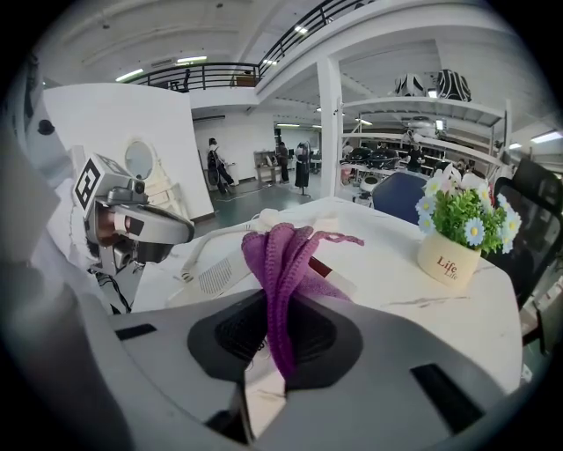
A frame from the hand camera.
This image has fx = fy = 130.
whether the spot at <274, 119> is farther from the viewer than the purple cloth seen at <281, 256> Yes.
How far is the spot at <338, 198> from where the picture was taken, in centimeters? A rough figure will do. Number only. 53
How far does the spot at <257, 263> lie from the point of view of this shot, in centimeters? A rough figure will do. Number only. 11
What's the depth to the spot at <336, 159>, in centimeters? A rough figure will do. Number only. 180
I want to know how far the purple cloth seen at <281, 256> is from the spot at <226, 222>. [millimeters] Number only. 2245
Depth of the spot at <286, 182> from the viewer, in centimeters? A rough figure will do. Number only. 458
